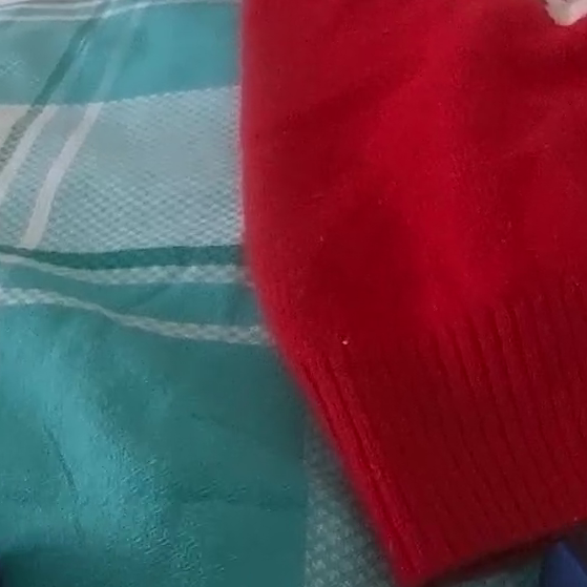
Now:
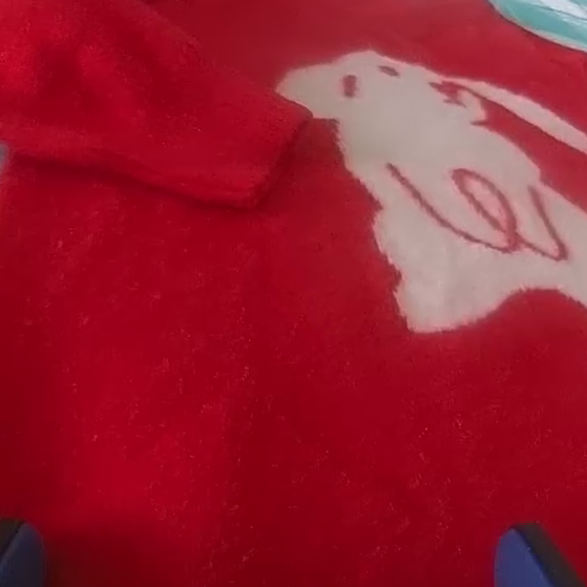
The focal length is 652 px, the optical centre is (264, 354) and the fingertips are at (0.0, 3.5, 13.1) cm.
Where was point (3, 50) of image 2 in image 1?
out of view
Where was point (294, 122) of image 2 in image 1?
out of view
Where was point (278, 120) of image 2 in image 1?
out of view
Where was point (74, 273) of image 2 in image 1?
[323, 34]
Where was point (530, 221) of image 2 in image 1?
out of view
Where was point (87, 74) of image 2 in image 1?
out of view
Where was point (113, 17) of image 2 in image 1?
out of view
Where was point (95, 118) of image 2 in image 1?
out of view
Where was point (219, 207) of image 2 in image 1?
out of view
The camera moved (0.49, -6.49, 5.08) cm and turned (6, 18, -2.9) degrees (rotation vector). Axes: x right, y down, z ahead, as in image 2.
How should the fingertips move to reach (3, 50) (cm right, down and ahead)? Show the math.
Match in image 1: out of view, so can't triangulate
Depth by eye ≈ 19.2 cm
Right of the camera ≈ -8.9 cm
Down from the camera ≈ -10.4 cm
Offset = (right, down, depth) − fingertips = (-8.9, -10.4, 19.2) − (0.0, 3.5, 13.1) = (-8.9, -13.9, 6.1) cm
Between the fingers? no
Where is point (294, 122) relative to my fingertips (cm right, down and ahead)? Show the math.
Match in image 1: out of view, so can't triangulate
Depth by eye ≈ 20.8 cm
Right of the camera ≈ 1.0 cm
Down from the camera ≈ -7.8 cm
Offset = (right, down, depth) − fingertips = (1.0, -7.8, 20.8) − (0.0, 3.5, 13.1) = (1.0, -11.3, 7.7) cm
Between the fingers? no
